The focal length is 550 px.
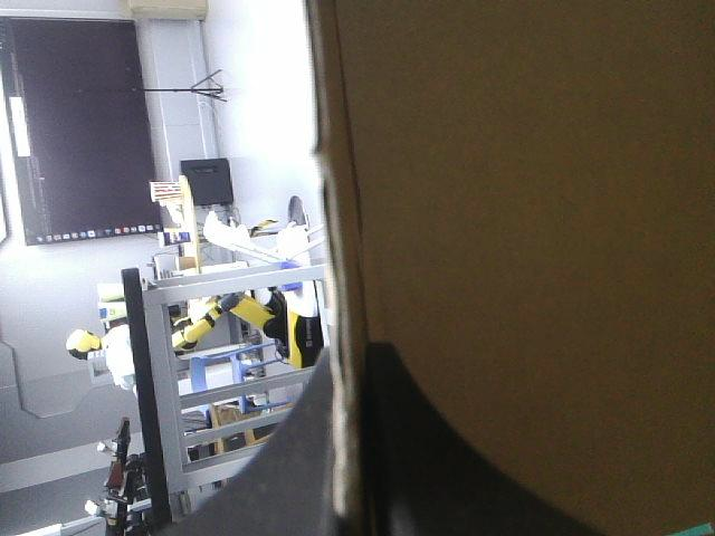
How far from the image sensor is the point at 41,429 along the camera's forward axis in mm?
4888

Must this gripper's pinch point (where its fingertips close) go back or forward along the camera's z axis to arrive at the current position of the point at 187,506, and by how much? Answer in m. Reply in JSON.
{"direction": "forward", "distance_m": 2.442}

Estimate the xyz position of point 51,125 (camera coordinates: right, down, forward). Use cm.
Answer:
(-269.9, -103.3, 500.4)

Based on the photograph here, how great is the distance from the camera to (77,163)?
508.8 centimetres

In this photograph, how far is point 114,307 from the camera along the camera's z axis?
4414mm

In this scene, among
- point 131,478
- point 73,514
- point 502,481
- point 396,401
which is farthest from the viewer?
point 73,514

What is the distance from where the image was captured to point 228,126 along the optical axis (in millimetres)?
5635

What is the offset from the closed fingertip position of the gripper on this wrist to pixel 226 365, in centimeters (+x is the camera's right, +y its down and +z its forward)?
(-117.5, 112.9, 500.4)

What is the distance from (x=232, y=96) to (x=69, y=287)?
2.341 metres

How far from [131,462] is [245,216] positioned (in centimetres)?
286.3

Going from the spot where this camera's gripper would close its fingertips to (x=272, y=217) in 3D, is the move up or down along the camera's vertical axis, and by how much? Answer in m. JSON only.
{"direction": "up", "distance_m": 0.241}

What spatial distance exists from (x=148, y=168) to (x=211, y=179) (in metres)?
0.627

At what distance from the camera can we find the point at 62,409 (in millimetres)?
4963

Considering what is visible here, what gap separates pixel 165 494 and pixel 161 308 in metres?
0.790

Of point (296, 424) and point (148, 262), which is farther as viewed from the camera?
point (148, 262)

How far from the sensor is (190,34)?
5.639 meters

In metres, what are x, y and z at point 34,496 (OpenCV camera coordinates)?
(-2.732, 2.197, 4.776)

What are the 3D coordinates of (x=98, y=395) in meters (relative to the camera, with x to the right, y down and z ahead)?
(-2.330, 1.427, 5.112)

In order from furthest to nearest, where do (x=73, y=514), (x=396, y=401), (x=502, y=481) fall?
(x=73, y=514) > (x=396, y=401) > (x=502, y=481)

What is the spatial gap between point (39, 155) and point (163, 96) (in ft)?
4.120

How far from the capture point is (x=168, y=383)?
239.6 centimetres

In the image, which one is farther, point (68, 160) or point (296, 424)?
point (68, 160)

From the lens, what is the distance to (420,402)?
0.090m

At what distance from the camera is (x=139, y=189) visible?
5.326 metres

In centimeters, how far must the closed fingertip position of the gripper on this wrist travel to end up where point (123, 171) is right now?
563.0

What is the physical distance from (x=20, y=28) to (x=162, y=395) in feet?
13.658
